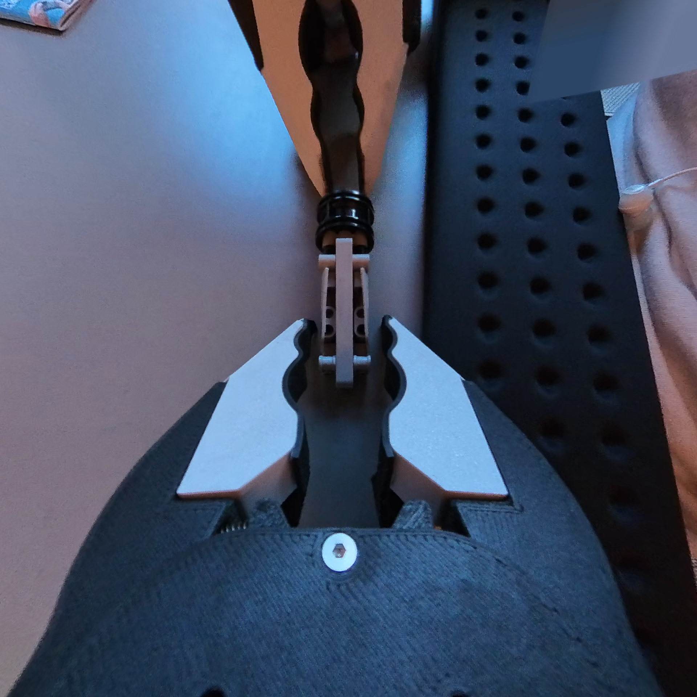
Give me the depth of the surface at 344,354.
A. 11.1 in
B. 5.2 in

B. 5.2 in

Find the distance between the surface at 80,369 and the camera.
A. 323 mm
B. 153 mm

B. 153 mm

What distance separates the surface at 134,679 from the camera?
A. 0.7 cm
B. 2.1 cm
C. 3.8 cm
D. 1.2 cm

C. 3.8 cm

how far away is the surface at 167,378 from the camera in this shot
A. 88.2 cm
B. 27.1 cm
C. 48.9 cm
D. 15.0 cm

D. 15.0 cm

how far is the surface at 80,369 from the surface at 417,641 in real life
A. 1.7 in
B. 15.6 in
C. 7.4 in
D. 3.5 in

C. 7.4 in

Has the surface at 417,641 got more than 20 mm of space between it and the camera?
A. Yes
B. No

A. Yes

